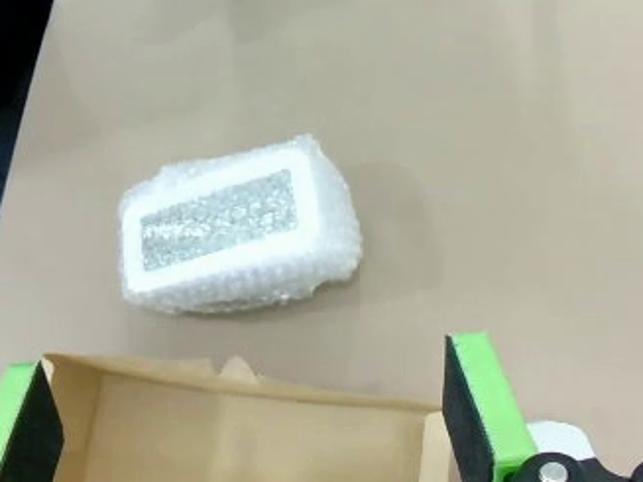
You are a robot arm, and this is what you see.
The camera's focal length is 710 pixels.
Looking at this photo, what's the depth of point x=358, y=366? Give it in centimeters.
46.4 cm
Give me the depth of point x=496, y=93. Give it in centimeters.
49.9 cm
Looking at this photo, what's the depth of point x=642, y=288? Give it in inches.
17.5 in
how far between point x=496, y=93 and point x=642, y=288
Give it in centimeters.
17.2 cm
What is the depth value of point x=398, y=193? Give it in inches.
19.3 in
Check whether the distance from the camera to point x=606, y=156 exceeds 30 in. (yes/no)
no
